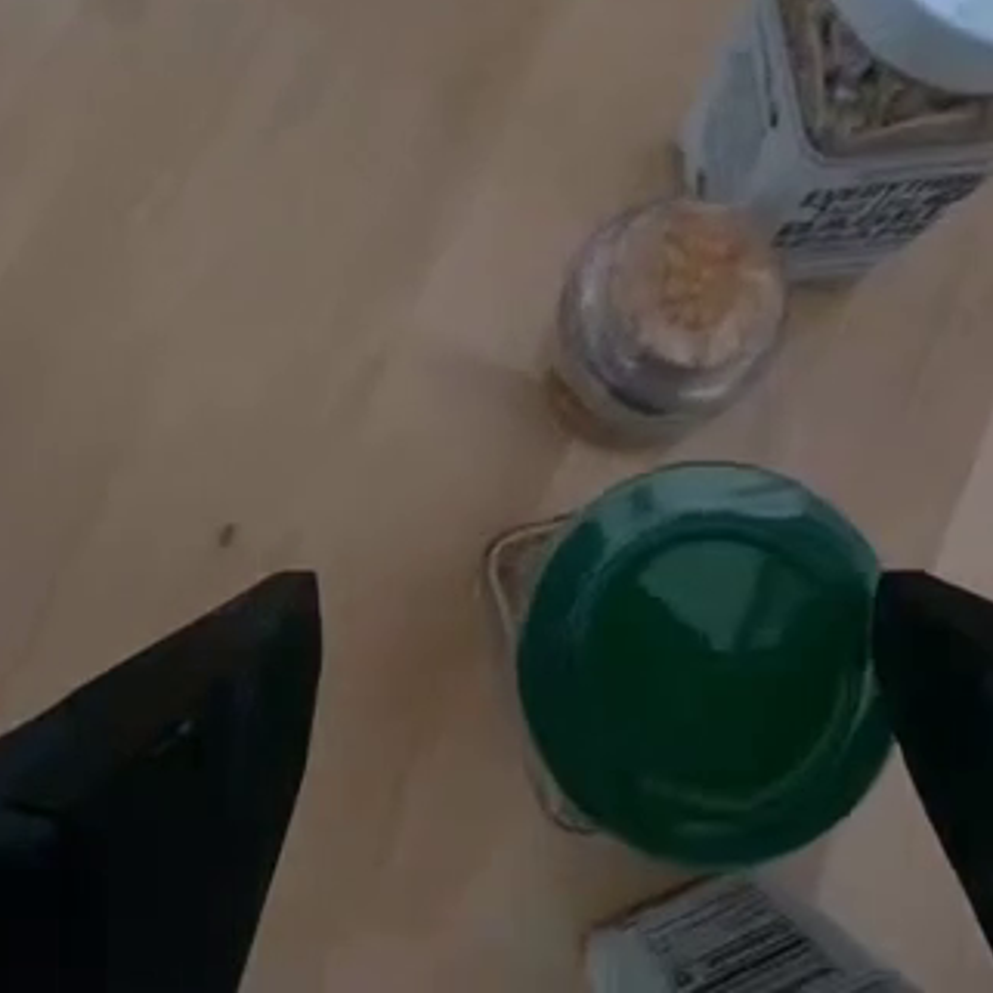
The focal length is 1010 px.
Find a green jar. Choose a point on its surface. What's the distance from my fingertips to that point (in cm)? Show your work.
Where the fingertips would meet: at (603, 621), depth ≈ 11.0 cm
Green jar: at (706, 725), depth ≈ 10.5 cm
Forward = object depth − fingertip depth = 10.5 − 11.0 = -0.5 cm
Right of the fingertips ≈ 1.0 cm
Down from the fingertips ≈ 1.0 cm
Distance = √(forward² + right² + down²) = √((-0.5)² + 1.0² + 1.0²) = 1.5 cm
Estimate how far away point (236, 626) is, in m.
0.09
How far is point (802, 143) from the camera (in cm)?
15.1
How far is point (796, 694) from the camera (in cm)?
10.6
